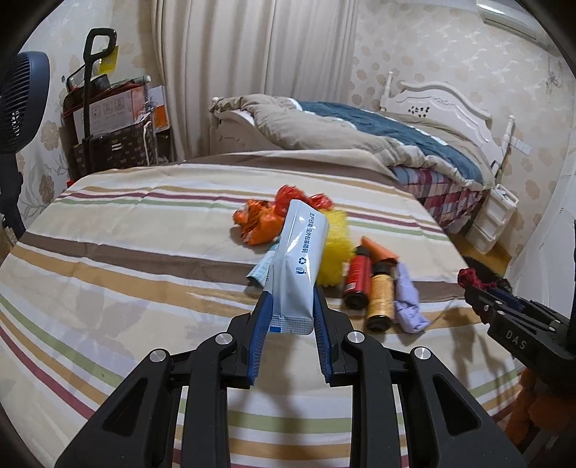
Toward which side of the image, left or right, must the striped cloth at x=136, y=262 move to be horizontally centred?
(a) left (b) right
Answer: (b) right
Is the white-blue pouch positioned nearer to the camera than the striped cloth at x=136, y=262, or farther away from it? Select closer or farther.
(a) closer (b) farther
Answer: (a) closer
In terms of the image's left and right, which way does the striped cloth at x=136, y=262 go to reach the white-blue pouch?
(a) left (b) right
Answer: (b) right
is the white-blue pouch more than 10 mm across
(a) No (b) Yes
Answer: (b) Yes
